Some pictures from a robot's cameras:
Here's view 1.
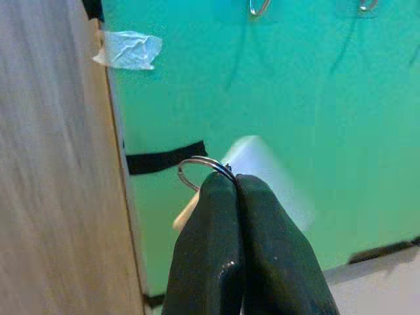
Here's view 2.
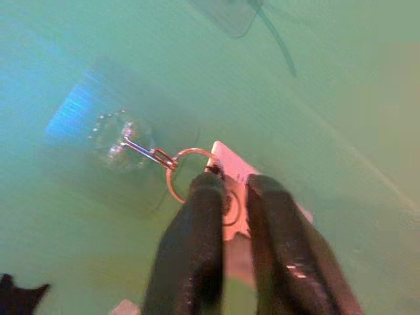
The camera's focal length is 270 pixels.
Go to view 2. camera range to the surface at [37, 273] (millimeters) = 114
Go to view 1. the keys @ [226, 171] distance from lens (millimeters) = 105
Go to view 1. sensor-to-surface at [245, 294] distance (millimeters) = 63
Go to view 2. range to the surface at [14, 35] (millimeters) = 107
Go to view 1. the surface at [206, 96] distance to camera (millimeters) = 199
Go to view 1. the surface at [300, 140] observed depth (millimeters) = 236
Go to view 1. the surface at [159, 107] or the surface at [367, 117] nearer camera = surface at [159, 107]
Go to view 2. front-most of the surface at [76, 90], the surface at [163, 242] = surface at [163, 242]
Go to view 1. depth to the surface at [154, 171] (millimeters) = 209
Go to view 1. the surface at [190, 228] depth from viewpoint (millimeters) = 68
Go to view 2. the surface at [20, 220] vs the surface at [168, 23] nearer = surface at [20, 220]
